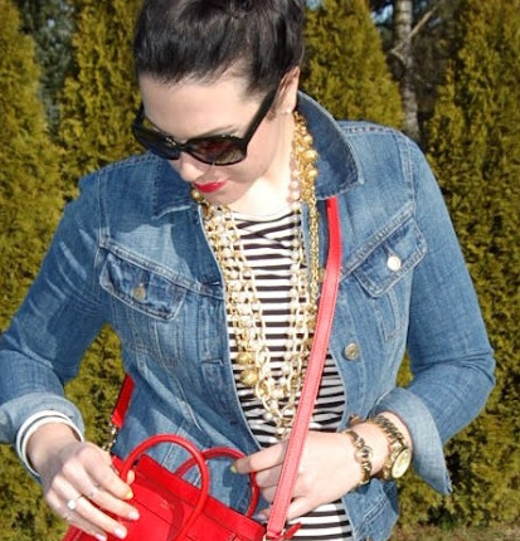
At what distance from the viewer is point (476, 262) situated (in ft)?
21.1

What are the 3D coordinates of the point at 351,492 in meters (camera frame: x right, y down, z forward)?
(0.17, 0.40, 1.93)

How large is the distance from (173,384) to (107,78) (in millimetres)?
4409

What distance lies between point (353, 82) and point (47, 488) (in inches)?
195

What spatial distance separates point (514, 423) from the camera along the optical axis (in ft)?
21.3

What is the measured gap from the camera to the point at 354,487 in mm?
1721

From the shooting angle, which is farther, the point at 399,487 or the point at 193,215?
the point at 399,487

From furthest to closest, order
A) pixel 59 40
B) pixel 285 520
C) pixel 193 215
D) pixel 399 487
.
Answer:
pixel 59 40
pixel 399 487
pixel 193 215
pixel 285 520

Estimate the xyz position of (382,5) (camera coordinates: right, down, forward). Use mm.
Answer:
(2771, -6014, 24506)

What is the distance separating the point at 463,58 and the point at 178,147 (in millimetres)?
5069

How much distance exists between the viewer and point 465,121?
648 centimetres

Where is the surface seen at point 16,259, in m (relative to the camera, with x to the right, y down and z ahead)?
(-1.31, -0.06, 5.81)

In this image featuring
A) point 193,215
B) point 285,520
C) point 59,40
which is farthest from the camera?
point 59,40

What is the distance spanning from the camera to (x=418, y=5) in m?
24.9

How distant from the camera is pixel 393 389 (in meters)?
1.96

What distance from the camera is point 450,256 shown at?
1.97 metres

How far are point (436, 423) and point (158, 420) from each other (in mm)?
489

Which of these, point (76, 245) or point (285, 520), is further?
point (76, 245)

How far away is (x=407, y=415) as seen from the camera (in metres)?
1.82

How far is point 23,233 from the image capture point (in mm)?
5815

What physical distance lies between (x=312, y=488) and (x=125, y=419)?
46cm

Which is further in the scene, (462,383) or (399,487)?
(399,487)

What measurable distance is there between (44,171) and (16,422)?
4229 millimetres
